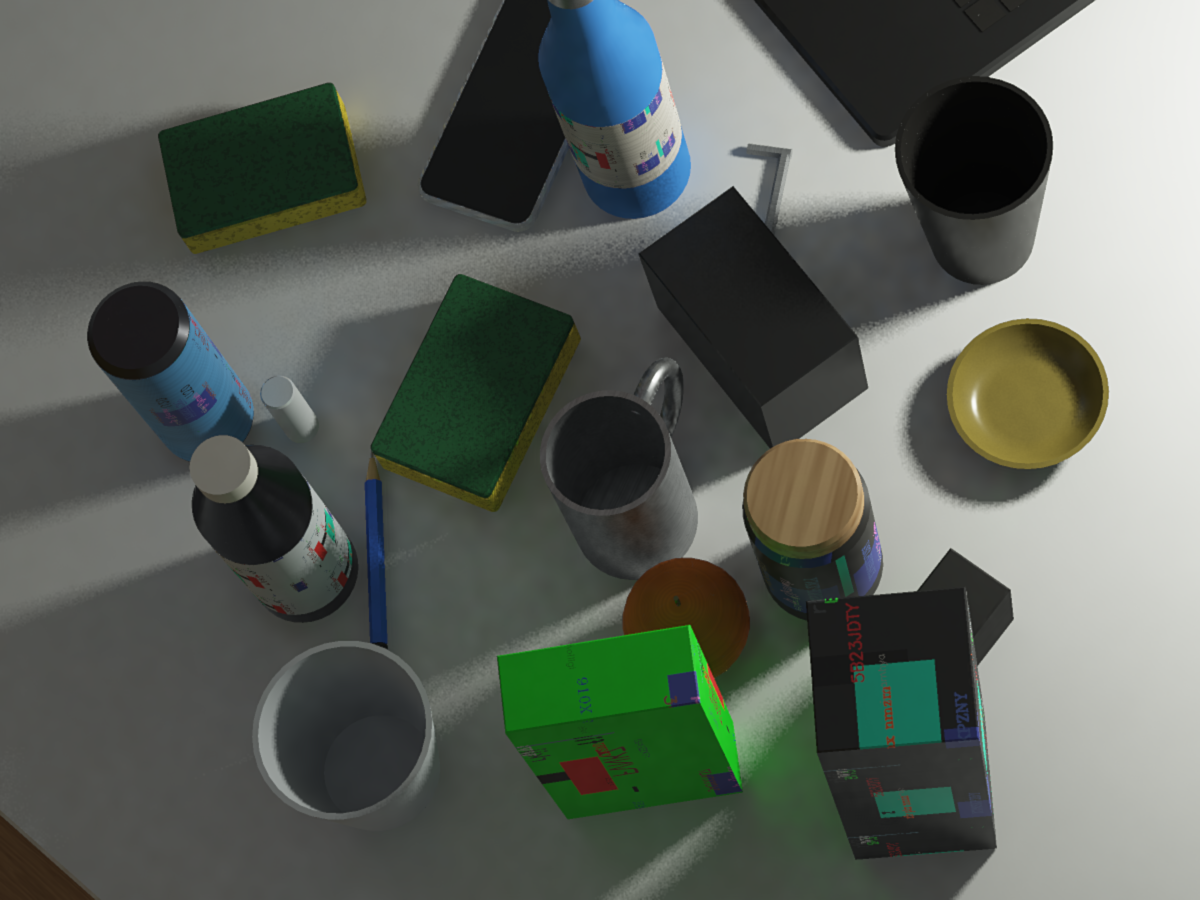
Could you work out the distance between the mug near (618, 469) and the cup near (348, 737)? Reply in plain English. Close to 0.6 ft.
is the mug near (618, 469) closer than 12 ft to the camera yep
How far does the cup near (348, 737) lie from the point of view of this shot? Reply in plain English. It's about 5.3 ft away.
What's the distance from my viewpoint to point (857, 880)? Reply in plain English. Around 5.1 ft.
